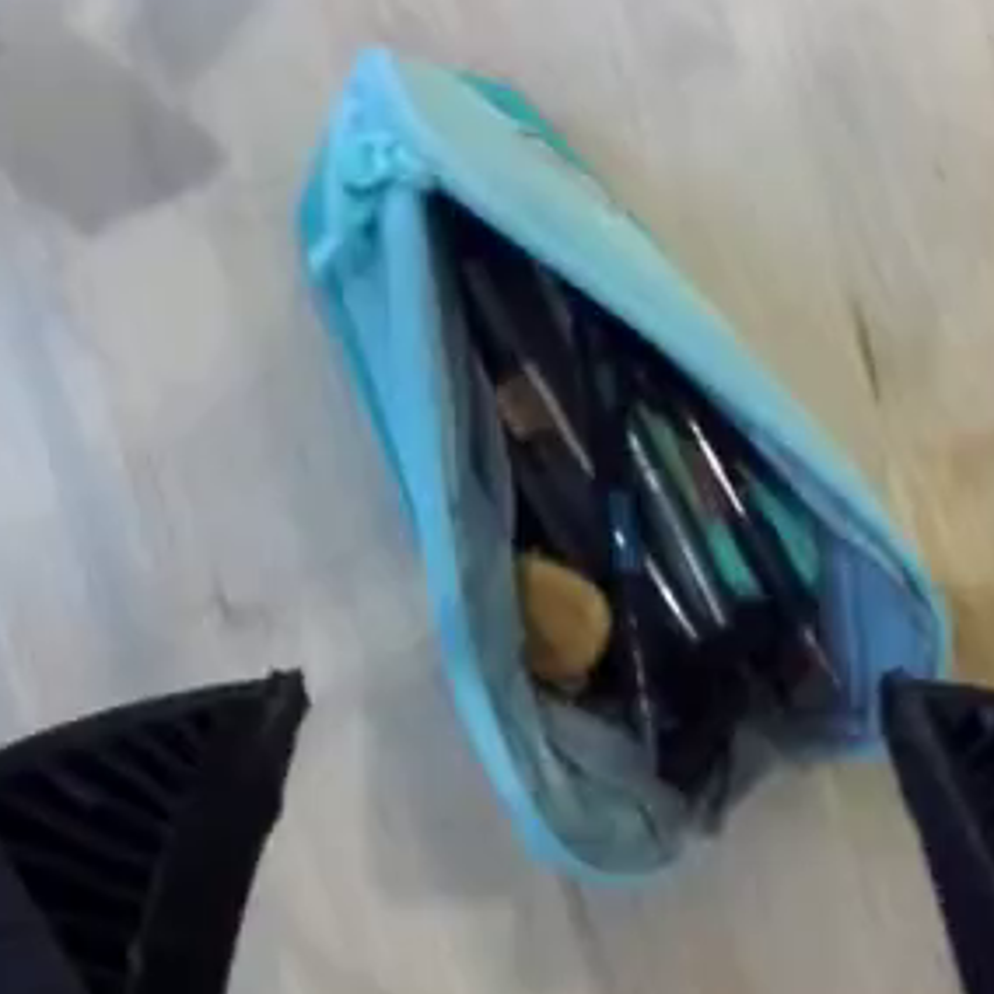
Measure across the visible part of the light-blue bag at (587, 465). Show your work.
Physical size ≈ 21.7 cm
Endpoints: (360, 63), (762, 773)
Apparent size = √((762 - 360)² + (773 - 63)²) = 816 px
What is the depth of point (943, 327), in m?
0.389
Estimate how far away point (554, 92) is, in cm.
38.8
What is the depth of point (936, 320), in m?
0.389
